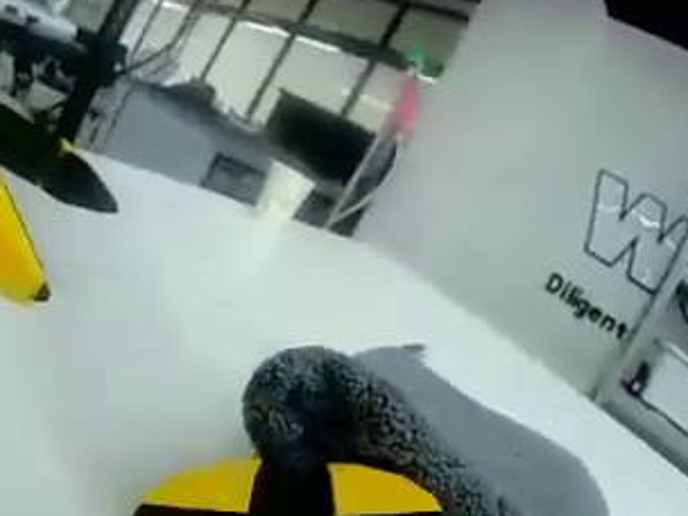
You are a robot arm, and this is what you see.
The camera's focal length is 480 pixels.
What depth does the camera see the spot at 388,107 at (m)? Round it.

About 3.79 m from the camera.

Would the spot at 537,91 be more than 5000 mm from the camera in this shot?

No

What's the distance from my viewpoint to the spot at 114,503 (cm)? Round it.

13 cm from the camera.

